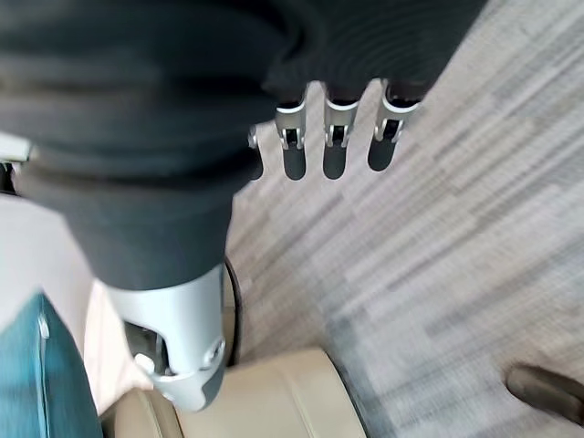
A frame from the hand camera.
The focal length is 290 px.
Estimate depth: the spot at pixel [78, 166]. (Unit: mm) 66
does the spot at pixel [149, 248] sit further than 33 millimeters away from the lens Yes
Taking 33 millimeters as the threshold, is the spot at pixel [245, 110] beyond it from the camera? Yes
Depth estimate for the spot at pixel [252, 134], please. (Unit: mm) 89
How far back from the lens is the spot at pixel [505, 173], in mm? 566
